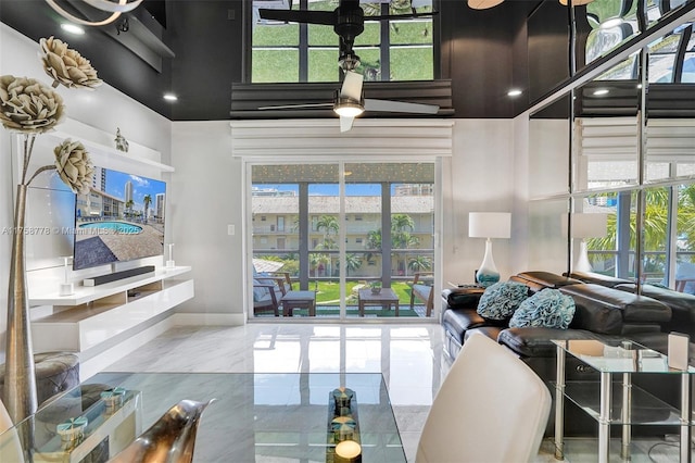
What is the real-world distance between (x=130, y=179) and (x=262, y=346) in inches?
80.3

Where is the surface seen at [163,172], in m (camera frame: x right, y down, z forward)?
(-2.19, -0.70, 4.60)

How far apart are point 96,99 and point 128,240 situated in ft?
4.10

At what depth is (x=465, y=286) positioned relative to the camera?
163 inches

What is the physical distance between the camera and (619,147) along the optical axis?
2.81 meters

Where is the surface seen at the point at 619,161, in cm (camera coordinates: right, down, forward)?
(200, -52, 284)

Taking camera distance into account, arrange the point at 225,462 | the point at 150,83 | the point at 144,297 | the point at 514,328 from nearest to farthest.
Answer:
1. the point at 225,462
2. the point at 514,328
3. the point at 144,297
4. the point at 150,83

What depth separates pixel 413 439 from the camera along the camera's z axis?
2.26 m

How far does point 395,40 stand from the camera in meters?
4.81

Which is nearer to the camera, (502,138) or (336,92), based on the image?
(336,92)

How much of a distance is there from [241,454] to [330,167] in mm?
3770

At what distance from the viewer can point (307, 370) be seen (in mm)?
3314

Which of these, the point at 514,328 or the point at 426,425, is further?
the point at 514,328

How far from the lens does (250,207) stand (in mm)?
4887

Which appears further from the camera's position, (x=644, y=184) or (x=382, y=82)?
(x=382, y=82)

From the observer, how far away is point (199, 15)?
4621mm

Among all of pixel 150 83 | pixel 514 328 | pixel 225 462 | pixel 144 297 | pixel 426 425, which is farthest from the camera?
pixel 150 83

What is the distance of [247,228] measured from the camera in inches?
192

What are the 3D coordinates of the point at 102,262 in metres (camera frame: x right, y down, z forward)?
(-2.03, 0.26, 3.20)

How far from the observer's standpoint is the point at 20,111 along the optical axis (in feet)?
4.29

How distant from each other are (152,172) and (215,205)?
809mm

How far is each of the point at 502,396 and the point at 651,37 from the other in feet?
9.12

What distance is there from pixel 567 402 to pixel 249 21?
504cm
